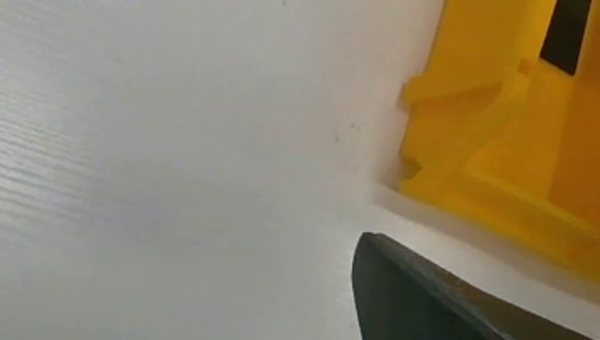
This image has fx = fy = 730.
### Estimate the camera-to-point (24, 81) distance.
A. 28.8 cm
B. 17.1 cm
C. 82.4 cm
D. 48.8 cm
A. 28.8 cm

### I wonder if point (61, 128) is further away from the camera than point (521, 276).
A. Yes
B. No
B. No

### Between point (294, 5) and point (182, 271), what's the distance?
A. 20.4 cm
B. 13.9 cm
B. 13.9 cm

